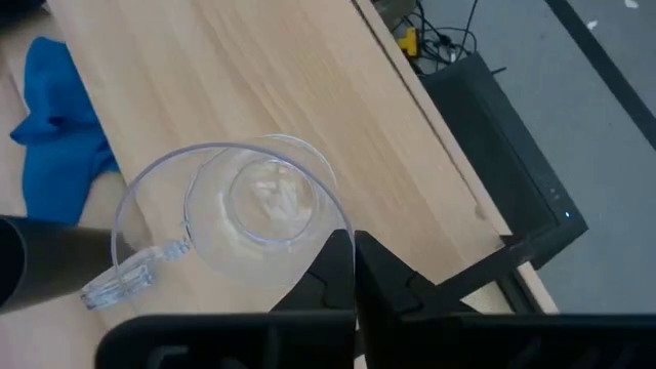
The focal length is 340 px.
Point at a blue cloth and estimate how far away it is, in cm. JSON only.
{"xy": [69, 157], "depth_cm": 37.4}
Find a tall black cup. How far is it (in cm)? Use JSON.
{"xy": [55, 255], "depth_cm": 25.7}
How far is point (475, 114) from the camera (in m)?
0.74
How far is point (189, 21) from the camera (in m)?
0.25
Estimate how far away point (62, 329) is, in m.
0.35
